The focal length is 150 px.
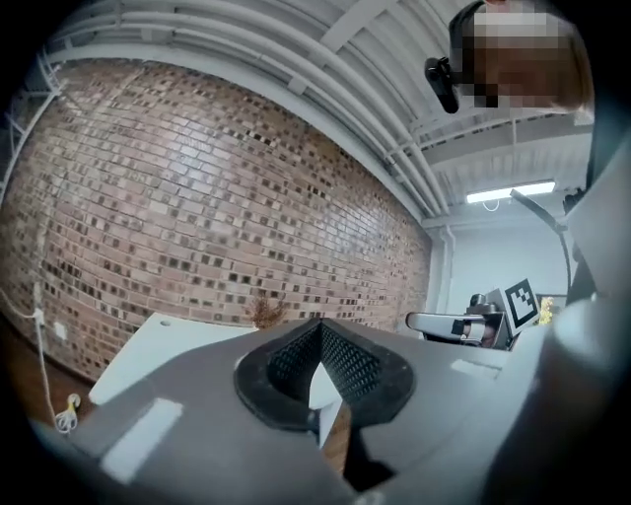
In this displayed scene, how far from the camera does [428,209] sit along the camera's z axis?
82.63 inches

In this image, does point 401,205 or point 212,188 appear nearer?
point 212,188

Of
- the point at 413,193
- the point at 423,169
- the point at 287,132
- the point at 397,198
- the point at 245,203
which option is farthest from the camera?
the point at 413,193

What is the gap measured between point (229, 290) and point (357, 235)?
111.1cm

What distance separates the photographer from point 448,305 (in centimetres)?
214.4

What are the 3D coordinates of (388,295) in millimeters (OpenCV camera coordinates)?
(876, 564, 1673)

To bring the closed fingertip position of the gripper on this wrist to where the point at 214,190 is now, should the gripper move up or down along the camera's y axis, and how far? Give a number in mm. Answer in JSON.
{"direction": "up", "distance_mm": 380}

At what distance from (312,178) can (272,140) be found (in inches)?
15.68

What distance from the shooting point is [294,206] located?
987 millimetres

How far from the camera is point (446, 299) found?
7.208 feet

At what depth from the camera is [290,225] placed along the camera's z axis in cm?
96.9

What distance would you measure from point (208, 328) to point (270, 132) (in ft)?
4.256

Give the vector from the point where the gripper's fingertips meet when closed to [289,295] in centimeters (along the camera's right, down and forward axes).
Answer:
(-19.3, 25.3, 84.4)

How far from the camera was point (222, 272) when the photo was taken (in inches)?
28.66

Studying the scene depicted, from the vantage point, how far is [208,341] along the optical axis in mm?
514

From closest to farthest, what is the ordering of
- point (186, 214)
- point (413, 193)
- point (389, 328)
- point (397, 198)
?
point (186, 214), point (389, 328), point (397, 198), point (413, 193)

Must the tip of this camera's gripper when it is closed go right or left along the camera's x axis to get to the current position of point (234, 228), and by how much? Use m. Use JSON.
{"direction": "left", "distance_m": 0.475}

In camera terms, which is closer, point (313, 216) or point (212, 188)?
point (212, 188)

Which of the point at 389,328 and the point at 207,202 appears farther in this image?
the point at 389,328

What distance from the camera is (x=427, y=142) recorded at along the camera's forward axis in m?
1.111

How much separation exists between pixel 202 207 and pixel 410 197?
2752mm

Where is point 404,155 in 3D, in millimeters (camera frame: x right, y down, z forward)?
(926, -997, 1288)

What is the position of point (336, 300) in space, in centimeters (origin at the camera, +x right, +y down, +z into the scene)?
(16.1, 42.2, 118.7)

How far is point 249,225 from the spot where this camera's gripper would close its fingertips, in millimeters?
839

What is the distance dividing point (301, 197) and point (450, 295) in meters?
3.094

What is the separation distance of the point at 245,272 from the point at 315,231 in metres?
0.556

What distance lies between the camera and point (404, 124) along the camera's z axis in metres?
1.228
